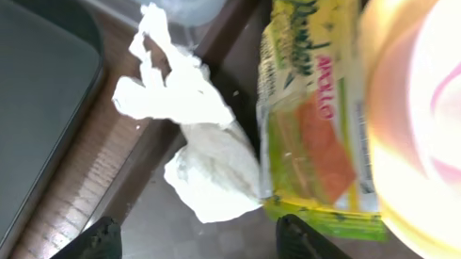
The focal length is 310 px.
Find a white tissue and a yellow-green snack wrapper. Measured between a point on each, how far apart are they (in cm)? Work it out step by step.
White tissue: pixel (211, 170), depth: about 13.9 cm
Yellow-green snack wrapper: pixel (311, 76), depth: about 13.9 cm
Offset in the image plane: about 6.3 cm
Depth offset = 13.9 - 13.9 = 0.0 cm
Total distance = sqrt(offset in the image plane^2 + depth offset^2) = sqrt(6.3^2 + 0.0^2) = 6.3 cm
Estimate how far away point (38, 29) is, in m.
0.159
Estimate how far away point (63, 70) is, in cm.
16.0
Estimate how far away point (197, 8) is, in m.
0.155
